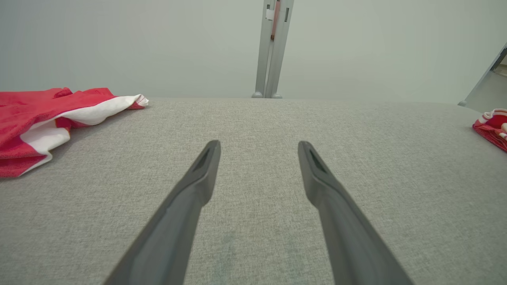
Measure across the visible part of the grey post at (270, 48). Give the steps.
True size ≈ 7.7 cm
Endpoints: (259, 47), (284, 50)
Apparent size = √((284 − 259)² + (50 − 47)²) = 25 px
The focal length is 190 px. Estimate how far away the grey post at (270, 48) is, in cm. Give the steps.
Distance from the camera = focal length × true size / apparent size = 190 × 7.7 / 25 = 58.5 cm
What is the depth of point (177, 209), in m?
0.066
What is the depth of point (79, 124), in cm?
23.3
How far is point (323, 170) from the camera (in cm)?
8.3
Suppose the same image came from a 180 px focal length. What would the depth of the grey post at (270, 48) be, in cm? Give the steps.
Distance from the camera = focal length × true size / apparent size = 180 × 7.7 / 25 = 55.4 cm
